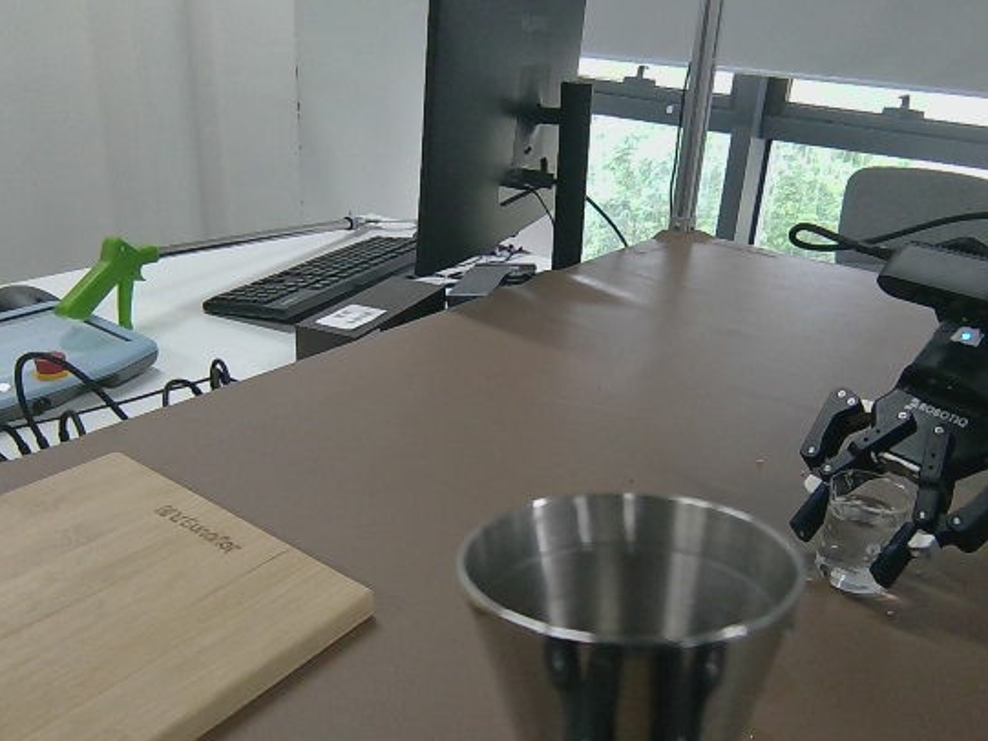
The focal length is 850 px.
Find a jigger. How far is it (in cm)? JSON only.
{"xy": [634, 610], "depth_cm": 21.9}
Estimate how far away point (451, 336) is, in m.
0.873
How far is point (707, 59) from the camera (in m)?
1.254
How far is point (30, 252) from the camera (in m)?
2.428
